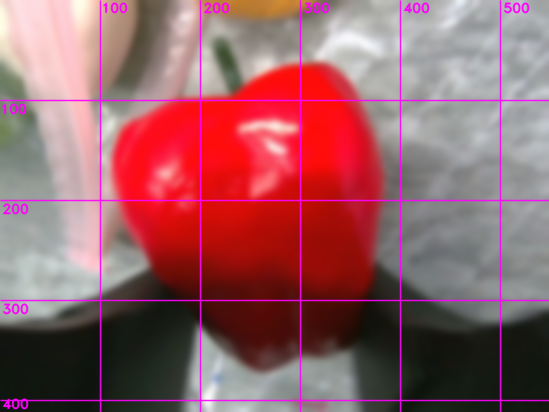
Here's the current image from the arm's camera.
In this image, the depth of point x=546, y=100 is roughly 13 cm.
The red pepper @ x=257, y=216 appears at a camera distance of 8 cm.
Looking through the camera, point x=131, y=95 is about 15 cm away.
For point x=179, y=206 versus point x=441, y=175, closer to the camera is point x=179, y=206.
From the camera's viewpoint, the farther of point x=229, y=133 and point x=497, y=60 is point x=497, y=60.
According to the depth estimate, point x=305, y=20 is 14 cm from the camera.
